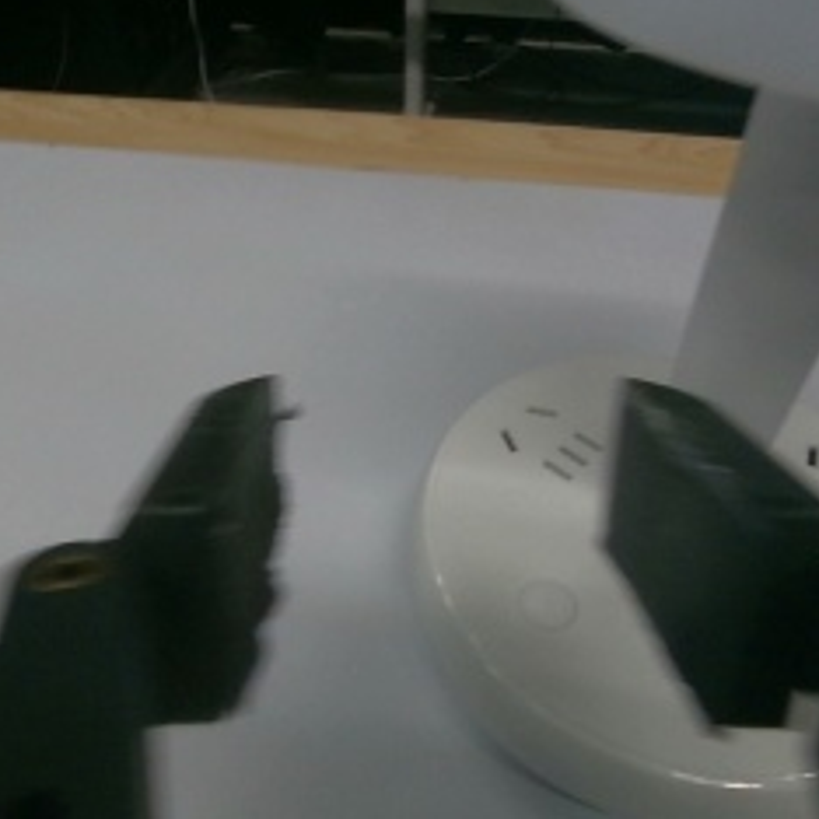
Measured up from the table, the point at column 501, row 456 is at 0.031 meters.
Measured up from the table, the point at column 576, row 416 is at 0.032 meters.
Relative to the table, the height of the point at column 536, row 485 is 0.032 meters.
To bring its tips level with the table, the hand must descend 0.091 meters.
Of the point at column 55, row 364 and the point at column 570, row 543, the point at column 55, row 364 is lower.
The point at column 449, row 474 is 0.030 meters above the table.
